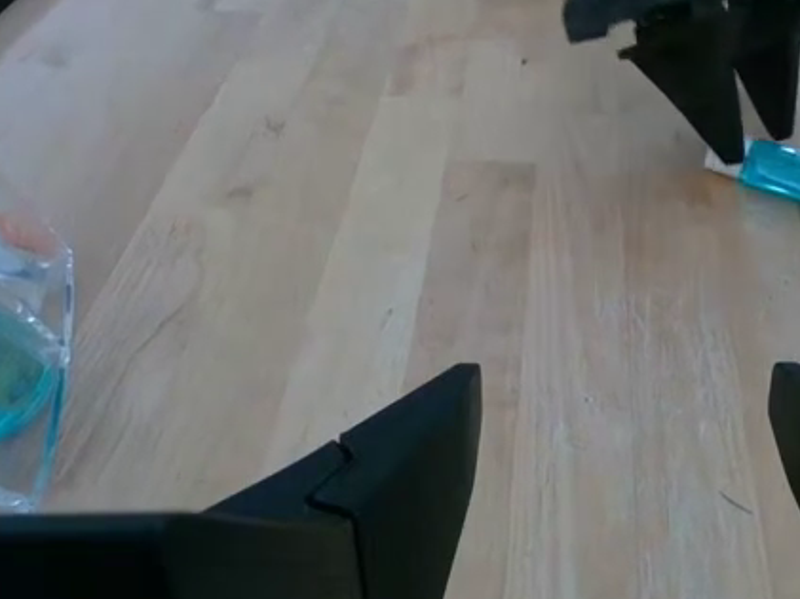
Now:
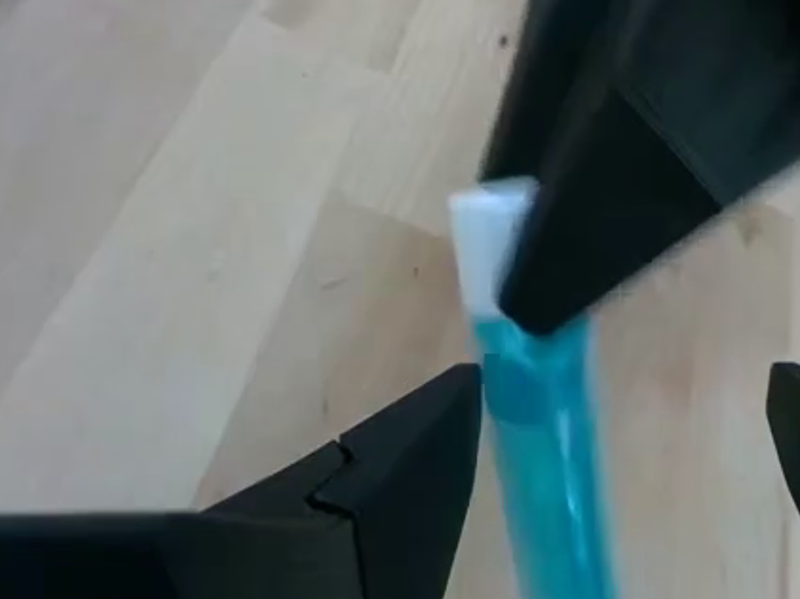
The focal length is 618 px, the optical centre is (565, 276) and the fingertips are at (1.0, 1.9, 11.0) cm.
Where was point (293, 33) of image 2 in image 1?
[406, 97]
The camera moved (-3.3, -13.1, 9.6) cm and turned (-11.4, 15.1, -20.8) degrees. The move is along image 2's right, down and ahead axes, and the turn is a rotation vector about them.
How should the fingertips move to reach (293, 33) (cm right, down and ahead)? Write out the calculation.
Same point in image 1: (406, 97)
Lens distortion: small
With the camera's turn undone = (406, 97) rotated by (11.4, -15.1, 20.8) degrees = (311, -160)
Shift in y = -160 − 33 = -193 px
Pixels from centre = -160 − 276 = -436 px
Depth = (focal length × move down − pixels from centre × move ahead) ÷ shift = (618 × (-13.1) − (-436) × 9.6) ÷ (-193) = (-8095.8 − (-4185.6)) ÷ (-193) = -3910.2 ÷ (-193) = 20.3 cm
Right of the camera = (x − centre x) × depth ÷ focal length = (293 − 565) × 20.3 ÷ 618 = -8.9 cm
Down from the camera = (y − centre y) × depth ÷ focal length = (33 − 276) × 20.3 ÷ 618 = -8.0 cm
From the fingertips = (right, down, depth) − fingertips = (-8.9, -8.0, 20.3) − (1.0, 1.9, 11.0) = (-9.9, -9.9, 9.3) cm
If I closed now, would that point be between the fingertips? no
